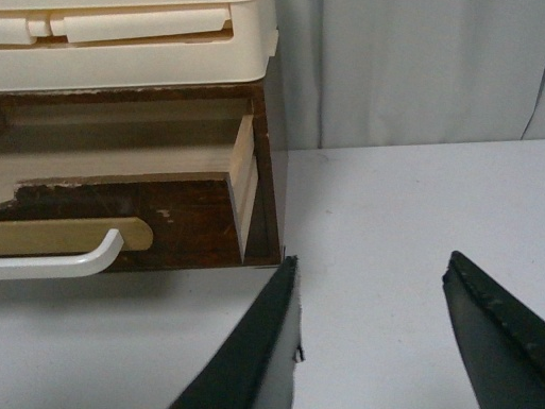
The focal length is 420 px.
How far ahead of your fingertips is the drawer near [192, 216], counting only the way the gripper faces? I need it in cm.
Around 15.6 cm.

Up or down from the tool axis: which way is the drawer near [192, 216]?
Down.

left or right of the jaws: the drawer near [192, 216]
Left.

